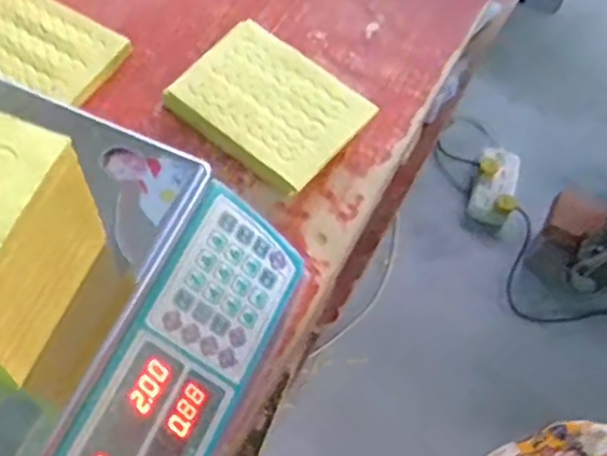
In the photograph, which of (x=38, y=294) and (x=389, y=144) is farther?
(x=389, y=144)

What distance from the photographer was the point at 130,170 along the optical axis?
0.470 metres

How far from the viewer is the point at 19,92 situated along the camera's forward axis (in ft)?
1.580

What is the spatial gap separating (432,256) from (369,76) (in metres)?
1.009

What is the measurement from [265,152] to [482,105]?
1.469 m

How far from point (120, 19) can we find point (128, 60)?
64 mm

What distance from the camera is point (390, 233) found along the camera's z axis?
1.602m

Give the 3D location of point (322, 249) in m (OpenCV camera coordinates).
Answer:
(0.015, 0.020, 0.576)

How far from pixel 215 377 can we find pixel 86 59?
35.2 centimetres

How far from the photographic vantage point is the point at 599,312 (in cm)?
157.2

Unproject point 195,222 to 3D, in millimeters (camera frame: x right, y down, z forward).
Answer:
(-81, -4, 473)

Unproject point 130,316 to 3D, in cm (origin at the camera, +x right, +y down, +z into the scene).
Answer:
(-12.0, 6.1, 43.3)

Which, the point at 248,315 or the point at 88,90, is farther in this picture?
the point at 88,90

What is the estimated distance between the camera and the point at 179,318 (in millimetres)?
454

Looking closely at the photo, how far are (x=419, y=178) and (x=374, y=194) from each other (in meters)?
1.081

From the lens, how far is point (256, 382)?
0.491 metres

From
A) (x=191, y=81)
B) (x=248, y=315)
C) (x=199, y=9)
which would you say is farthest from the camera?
(x=199, y=9)

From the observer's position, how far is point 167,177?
1.541ft

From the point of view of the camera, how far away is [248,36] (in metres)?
0.639

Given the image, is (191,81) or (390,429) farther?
(390,429)

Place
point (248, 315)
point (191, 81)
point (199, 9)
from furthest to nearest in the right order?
point (199, 9) → point (191, 81) → point (248, 315)

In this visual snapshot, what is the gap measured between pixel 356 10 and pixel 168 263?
1.282 feet

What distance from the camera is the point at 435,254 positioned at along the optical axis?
161.9cm
